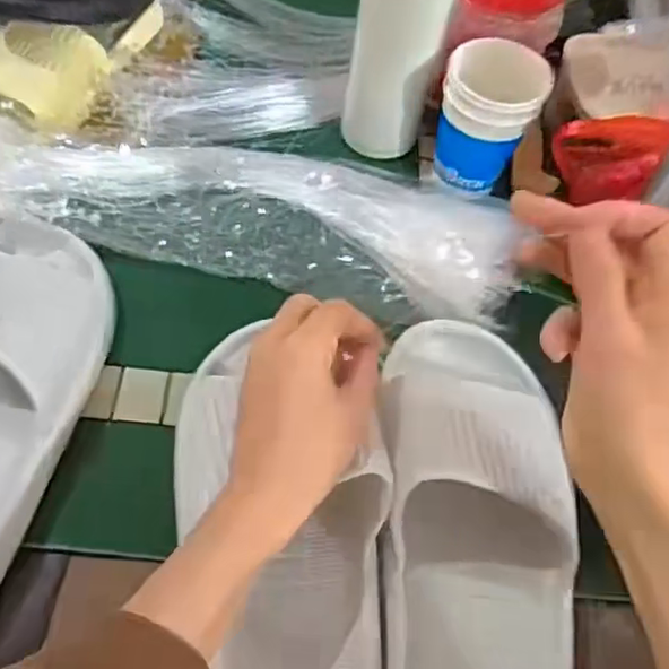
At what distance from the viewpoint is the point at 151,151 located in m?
0.532

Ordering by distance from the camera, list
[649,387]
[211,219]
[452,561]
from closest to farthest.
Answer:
[649,387]
[452,561]
[211,219]

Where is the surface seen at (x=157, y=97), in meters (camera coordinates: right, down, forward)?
(-0.145, -0.191, 0.580)

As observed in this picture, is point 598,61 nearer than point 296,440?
No

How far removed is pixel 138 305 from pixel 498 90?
358 millimetres

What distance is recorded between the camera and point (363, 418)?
1.203 ft

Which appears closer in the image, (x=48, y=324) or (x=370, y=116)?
(x=48, y=324)

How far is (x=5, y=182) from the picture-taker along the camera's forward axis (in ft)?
1.545

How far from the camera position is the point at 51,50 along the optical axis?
0.566 meters

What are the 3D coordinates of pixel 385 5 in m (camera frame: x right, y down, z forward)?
(0.035, -0.230, 0.515)

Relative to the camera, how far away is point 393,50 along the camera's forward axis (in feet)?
1.765

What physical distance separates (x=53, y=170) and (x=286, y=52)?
289 millimetres

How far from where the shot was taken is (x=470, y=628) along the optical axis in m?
0.374

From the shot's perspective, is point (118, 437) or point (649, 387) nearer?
point (649, 387)

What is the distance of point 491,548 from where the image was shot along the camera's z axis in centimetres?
39.4

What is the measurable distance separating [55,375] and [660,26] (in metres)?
0.614

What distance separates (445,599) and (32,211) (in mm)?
363

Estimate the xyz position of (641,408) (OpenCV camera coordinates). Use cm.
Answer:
(12.8, 3.2, 30.1)

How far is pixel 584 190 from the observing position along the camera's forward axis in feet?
1.841

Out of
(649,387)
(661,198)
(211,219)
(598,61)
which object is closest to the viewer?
(649,387)

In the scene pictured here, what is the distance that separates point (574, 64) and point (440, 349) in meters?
0.309

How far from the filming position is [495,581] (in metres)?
0.386

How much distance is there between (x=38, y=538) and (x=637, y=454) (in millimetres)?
307
